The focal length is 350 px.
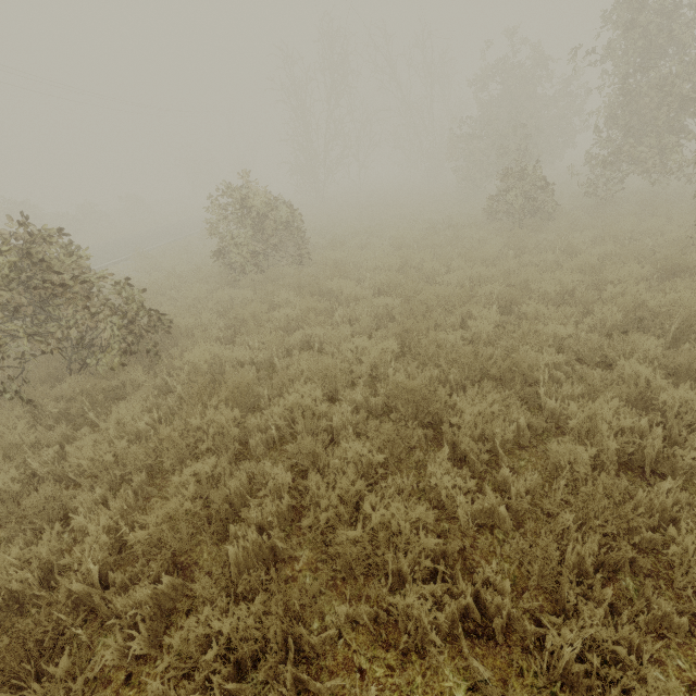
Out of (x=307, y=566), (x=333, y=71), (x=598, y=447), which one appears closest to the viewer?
(x=307, y=566)

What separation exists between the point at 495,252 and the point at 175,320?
8145mm

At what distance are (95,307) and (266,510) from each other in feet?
16.1

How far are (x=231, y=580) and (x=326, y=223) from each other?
15.9 meters

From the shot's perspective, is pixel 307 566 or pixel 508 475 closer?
pixel 307 566

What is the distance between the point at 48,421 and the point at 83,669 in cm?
360

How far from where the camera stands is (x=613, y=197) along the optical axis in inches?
507

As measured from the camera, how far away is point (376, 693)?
2014mm

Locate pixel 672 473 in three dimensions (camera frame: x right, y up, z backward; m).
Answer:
(3.04, -1.18, -3.26)

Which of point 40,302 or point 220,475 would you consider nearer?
point 220,475

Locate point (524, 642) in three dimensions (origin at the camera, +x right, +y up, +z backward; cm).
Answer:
(119, -198, -235)

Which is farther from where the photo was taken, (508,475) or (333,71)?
(333,71)

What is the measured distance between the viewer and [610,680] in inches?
76.0

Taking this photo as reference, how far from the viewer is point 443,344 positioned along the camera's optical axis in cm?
503

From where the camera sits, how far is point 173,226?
2547 centimetres

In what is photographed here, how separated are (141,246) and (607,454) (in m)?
21.9

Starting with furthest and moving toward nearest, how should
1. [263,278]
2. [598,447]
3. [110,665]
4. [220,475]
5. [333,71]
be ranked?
1. [333,71]
2. [263,278]
3. [220,475]
4. [598,447]
5. [110,665]

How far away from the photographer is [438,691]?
2.19 m

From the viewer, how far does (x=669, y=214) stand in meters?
9.97

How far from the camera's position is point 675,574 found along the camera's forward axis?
246cm

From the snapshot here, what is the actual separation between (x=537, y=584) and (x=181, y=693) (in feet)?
8.22

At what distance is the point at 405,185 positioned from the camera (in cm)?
3144

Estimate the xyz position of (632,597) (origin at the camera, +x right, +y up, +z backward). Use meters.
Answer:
(2.03, -1.79, -2.49)
